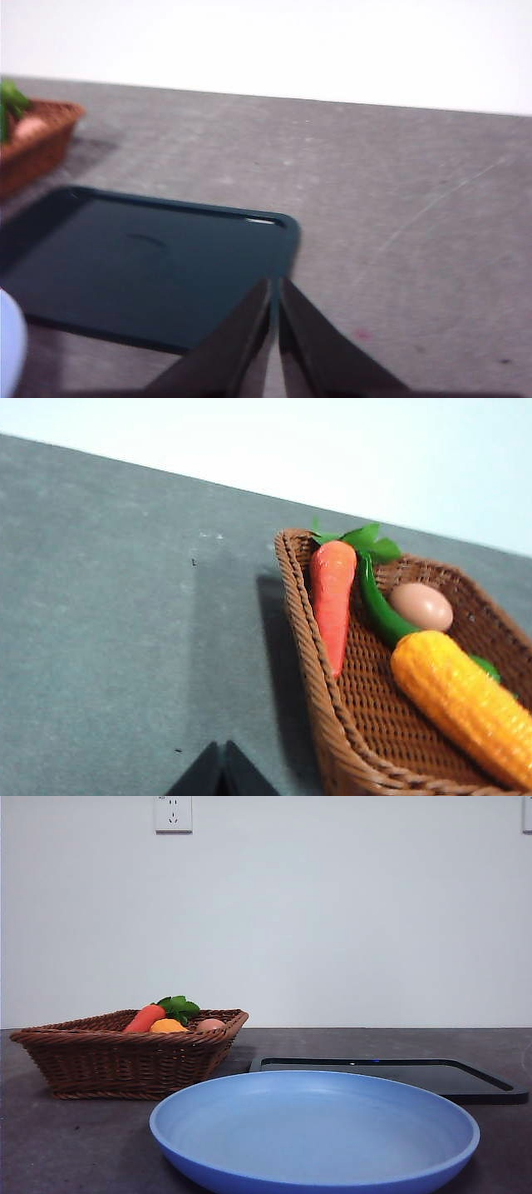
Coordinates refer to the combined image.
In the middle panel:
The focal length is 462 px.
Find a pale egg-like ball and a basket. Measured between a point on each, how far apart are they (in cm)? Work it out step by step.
Pale egg-like ball: pixel (422, 606), depth ≈ 41.6 cm
Basket: pixel (351, 764), depth ≈ 20.9 cm
Gap across the image ≈ 14.9 cm
Depth gap = 41.6 - 20.9 = 20.7 cm
Straight-line distance = sqrt(gap across the image^2 + depth gap^2) = sqrt(14.9^2 + 20.7^2) = 25.5 cm
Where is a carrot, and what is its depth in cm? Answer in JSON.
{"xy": [333, 600], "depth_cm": 37.2}
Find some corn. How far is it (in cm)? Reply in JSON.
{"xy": [469, 701], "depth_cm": 29.8}
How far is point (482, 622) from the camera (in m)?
0.408
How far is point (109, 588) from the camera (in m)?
0.398
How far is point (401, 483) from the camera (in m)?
0.718
